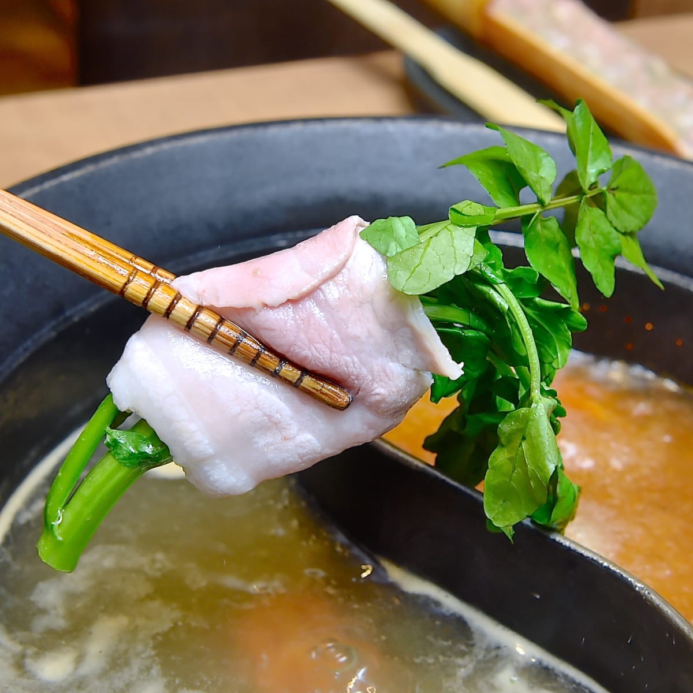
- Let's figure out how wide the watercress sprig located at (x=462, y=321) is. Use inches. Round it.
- My estimate is 3in.
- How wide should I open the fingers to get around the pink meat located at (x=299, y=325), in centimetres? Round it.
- Around 4cm, I'd say.
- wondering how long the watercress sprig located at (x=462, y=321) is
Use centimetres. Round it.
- It measures roughly 13cm.
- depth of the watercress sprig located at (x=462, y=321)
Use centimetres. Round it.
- Looks like 22cm.
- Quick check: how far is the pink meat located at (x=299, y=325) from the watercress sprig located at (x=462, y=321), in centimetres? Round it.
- Roughly 3cm.
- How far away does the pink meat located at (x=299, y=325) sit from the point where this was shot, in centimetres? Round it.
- The depth is 22cm.
